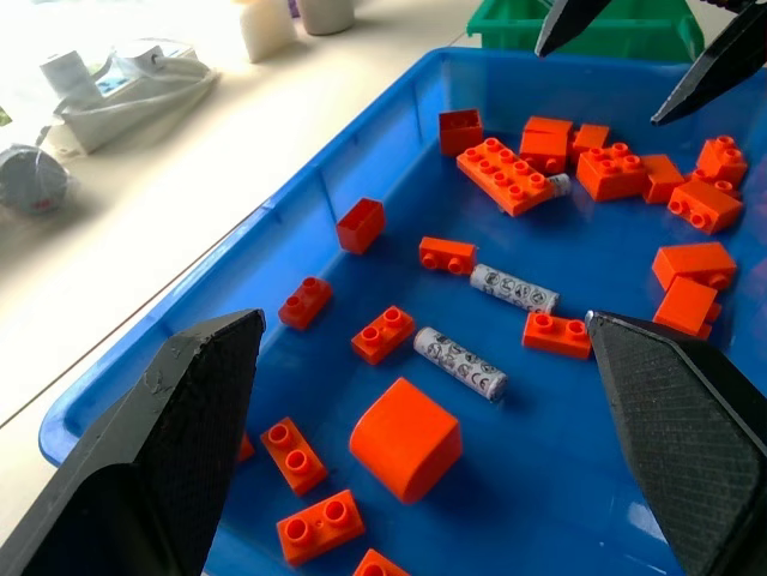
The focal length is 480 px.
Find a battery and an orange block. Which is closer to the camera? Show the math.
Battery: pixel (433, 345), depth ≈ 22.4 cm
Orange block: pixel (291, 453), depth ≈ 19.4 cm
Depths: 19.4 < 22.4
Answer: orange block
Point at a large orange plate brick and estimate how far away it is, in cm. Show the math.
Position in the image: (405, 438)
Endpoints: (371, 407), (443, 473)
Size in pixels = √((443 − 371)² + (473 − 407)²) = 98 px
Actual size ≈ 3.7 cm
Distance from the camera = focal length × actual size ÷ size in pixels = 480 × 3.7 ÷ 98 = 18.1 cm
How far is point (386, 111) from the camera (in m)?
0.302
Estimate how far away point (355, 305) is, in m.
0.261
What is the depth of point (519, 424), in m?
0.203
